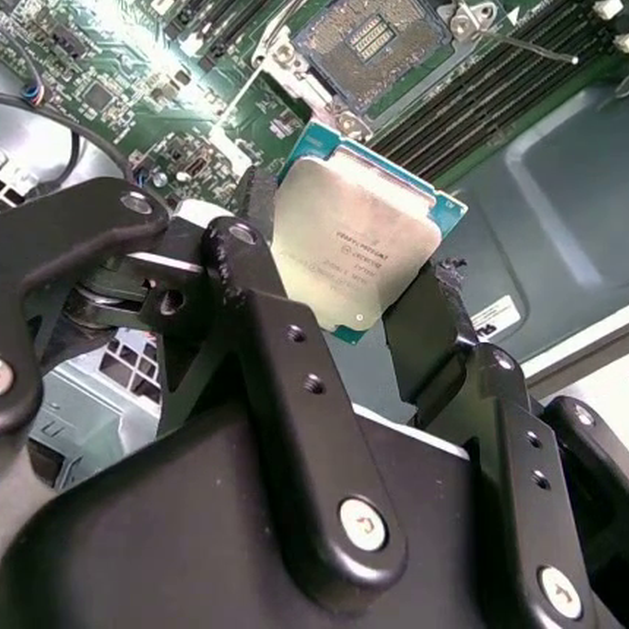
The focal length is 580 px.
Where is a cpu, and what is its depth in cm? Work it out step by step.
Pixel: (353, 250)
Edge pixels: (275, 197), (414, 278)
Size in pixels = √((414 - 275)² + (278 - 197)²) = 161 px
Actual size ≈ 4.2 cm
Depth = focal length × actual size / size in pixels = 580 × 4.2 / 161 = 15.1 cm
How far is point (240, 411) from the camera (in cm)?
7.8
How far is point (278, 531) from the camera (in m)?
0.064
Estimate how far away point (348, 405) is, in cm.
7.8
